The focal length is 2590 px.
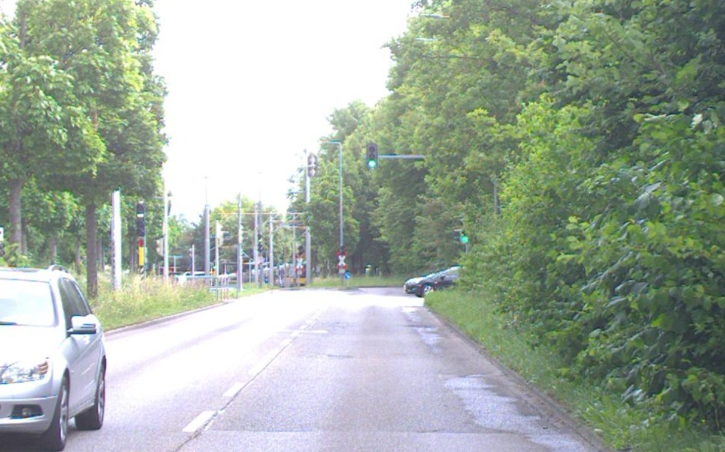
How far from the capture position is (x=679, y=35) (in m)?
22.7

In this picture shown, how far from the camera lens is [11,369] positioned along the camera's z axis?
20.6 metres

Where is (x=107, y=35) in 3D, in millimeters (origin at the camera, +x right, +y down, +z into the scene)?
(-4757, -3528, 48440)

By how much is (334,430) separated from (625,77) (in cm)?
411

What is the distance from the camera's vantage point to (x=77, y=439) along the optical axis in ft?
68.7

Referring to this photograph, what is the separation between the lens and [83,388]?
20740 mm

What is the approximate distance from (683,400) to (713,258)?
2714mm

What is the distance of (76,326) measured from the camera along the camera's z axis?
21610mm

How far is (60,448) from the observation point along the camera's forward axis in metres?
20.5

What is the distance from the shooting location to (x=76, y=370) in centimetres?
2077

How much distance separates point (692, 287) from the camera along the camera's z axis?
17.1 meters

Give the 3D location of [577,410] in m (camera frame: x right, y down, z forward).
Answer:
(2.18, 1.87, 26.31)

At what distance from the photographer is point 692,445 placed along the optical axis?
17.7m

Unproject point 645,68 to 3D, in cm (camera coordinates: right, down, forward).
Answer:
(243, -135, 2237)

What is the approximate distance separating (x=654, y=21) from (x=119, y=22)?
24.0 meters
